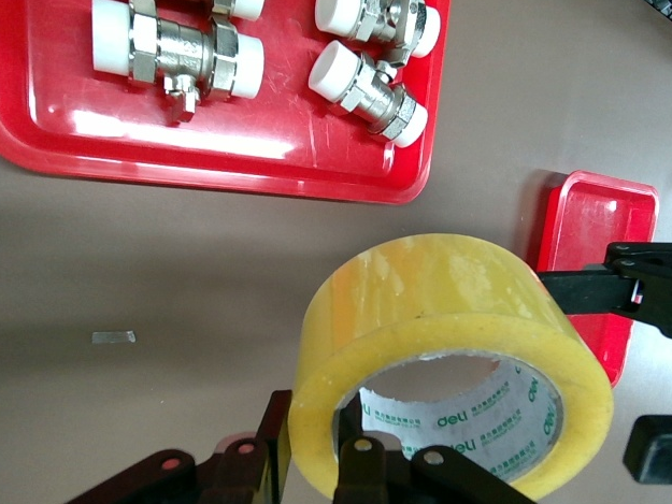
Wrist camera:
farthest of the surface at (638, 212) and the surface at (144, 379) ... surface at (638, 212)
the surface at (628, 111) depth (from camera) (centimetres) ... 59.7
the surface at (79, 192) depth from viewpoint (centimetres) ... 28.7
